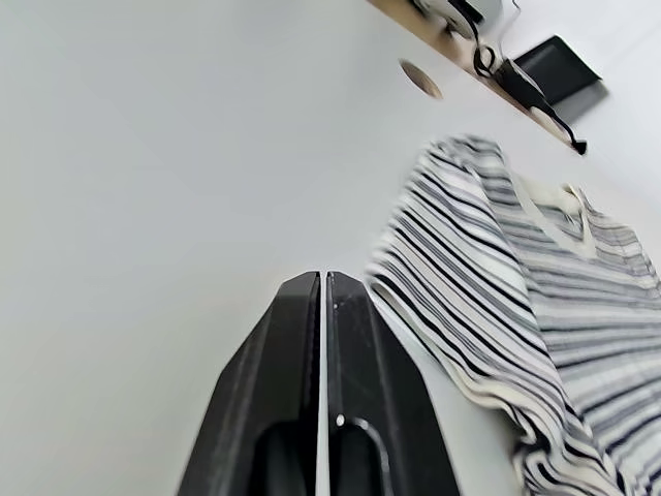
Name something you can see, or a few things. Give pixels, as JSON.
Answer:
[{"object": "sleeve", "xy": [453, 290]}]

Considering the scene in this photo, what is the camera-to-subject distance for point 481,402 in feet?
0.425

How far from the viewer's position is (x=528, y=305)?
161 mm

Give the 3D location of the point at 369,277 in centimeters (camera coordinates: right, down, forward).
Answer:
(1.7, 0.6, 13.9)

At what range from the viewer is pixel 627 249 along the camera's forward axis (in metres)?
0.365

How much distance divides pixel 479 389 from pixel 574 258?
7.98 inches

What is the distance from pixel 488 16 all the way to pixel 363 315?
641 millimetres

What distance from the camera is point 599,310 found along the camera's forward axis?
238 millimetres

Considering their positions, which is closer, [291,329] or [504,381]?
[291,329]

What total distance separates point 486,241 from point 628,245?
13.06 inches

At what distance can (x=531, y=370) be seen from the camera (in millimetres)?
140

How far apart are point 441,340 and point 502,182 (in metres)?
0.169

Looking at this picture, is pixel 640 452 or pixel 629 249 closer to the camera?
pixel 640 452

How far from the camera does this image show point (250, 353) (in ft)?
0.209

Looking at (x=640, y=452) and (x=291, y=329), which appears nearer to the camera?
(x=291, y=329)

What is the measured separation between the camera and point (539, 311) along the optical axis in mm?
196

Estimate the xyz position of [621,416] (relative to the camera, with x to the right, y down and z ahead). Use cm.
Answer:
(16.6, 8.7, 17.8)

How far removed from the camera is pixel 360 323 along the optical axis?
0.066m
